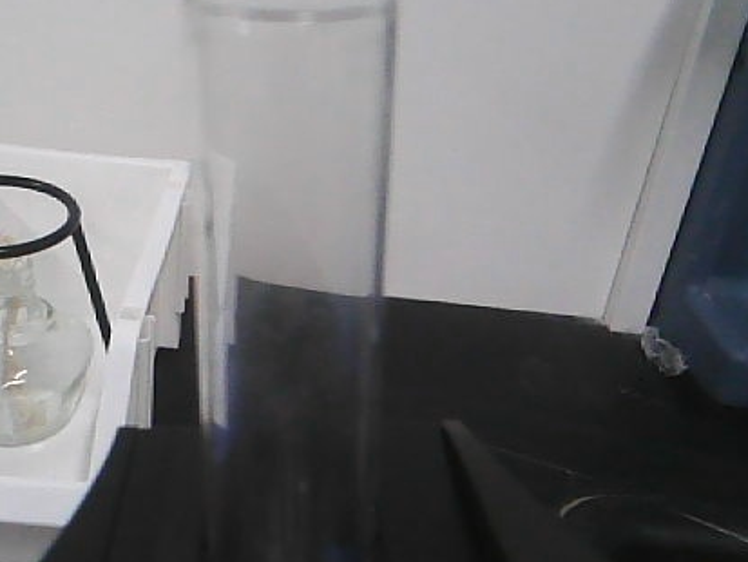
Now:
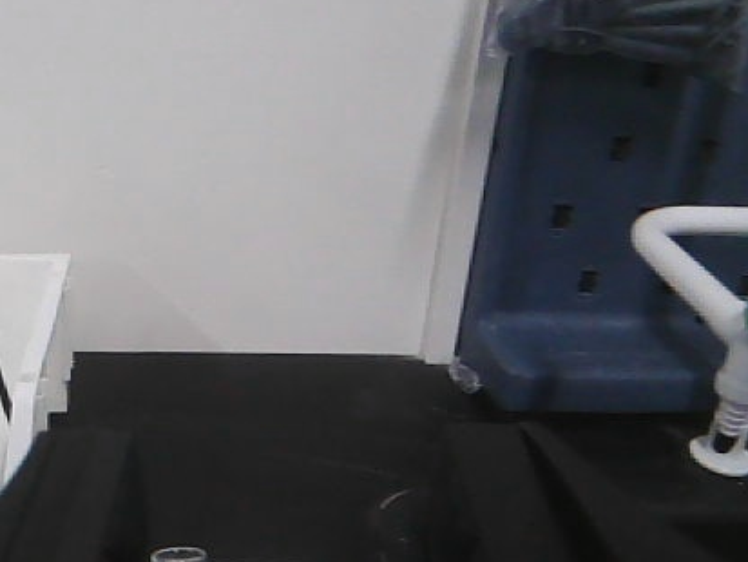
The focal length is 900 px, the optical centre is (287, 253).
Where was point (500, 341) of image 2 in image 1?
[719, 315]
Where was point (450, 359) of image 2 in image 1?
[642, 328]
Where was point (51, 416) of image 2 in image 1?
[159, 352]
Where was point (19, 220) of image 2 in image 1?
[137, 119]
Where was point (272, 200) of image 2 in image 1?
[439, 115]
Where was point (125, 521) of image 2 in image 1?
on the gripper
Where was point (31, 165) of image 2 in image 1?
[155, 54]
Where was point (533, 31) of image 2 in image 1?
out of view
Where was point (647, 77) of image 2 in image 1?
out of view
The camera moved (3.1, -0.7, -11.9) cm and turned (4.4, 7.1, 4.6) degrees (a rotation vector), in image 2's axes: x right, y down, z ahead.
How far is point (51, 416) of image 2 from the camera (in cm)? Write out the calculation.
In image 1: (159, 352)
Lens distortion: small
Without the rotation = (159, 352) rotated by (-4.4, -7.1, -4.6) degrees = (52, 441)
Disparity in y = 441 − 416 = 25 px
Pixels from centre = 441 − 253 = 188 px
Depth = (focal length × move down − pixels from centre × move ahead) ÷ disparity = (900 × (-0.7) − 188 × (-11.9)) ÷ 25 = (-630 − (-2237.2)) ÷ 25 = 1607.2 ÷ 25 = 64.3 cm
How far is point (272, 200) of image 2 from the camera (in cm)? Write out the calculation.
In image 1: (439, 115)
Lens distortion: small
Without the rotation = (439, 115) rotated by (-4.4, -7.1, -4.6) degrees = (317, 179)
Disparity in x = 317 − 272 = 45 px
Pixels from centre = 317 − 287 = 30 px
Depth = (focal length × move right − pixels from centre × move ahead) ÷ disparity = (900 × 3.1 − 30 × (-11.9)) ÷ 45 = (2790 − (-357)) ÷ 45 = 3147 ÷ 45 = 69.9 cm
